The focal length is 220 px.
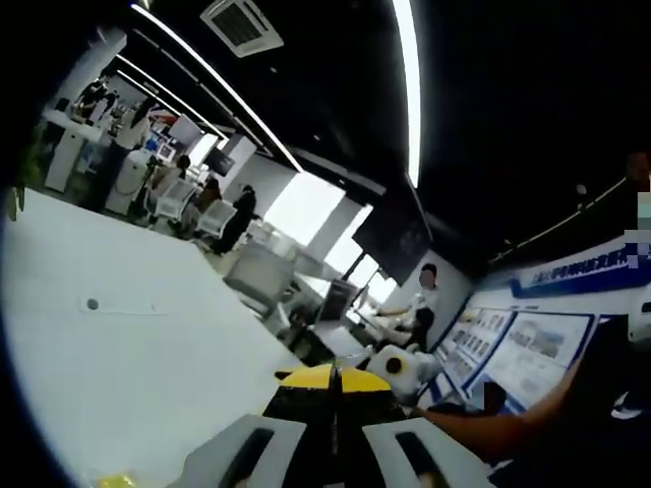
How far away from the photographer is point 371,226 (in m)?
0.79

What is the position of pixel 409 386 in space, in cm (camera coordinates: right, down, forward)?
(9.1, 15.1, 23.1)

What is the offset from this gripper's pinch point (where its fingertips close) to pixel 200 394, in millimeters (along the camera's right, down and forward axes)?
(-309, 243, 231)

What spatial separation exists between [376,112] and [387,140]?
22.01 inches

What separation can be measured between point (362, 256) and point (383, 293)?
11.832 ft

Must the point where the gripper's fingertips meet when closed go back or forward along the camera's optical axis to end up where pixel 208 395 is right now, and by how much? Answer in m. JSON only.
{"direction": "forward", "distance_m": 0.244}

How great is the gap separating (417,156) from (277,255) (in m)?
1.73

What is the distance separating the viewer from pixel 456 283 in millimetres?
4152

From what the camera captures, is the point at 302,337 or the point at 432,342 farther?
the point at 432,342

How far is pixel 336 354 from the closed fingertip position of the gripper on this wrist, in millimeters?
779

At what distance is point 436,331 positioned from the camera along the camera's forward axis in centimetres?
395.4

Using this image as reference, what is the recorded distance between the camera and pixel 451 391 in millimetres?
1987

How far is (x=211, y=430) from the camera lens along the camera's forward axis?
288 mm

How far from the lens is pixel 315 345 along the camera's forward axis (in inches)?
34.80

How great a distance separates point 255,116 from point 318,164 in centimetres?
181.3

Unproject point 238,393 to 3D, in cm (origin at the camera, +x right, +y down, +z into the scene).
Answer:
(-25.5, 33.0, 44.6)

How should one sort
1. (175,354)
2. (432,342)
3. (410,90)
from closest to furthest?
(175,354) < (410,90) < (432,342)

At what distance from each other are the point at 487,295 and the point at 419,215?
3.07 metres

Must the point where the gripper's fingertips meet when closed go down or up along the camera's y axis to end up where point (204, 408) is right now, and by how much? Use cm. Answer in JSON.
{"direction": "down", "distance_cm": 26.0}

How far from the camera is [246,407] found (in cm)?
42.1

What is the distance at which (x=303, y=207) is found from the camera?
17.619 ft

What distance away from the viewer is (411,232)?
992mm

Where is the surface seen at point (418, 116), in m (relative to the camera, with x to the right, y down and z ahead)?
(0.683, -1.259, 1.387)

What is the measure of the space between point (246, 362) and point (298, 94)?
3573mm

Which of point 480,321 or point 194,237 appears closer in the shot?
point 480,321

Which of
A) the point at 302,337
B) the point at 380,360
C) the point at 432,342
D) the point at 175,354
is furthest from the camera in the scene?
the point at 432,342

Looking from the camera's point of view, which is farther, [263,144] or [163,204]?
[263,144]
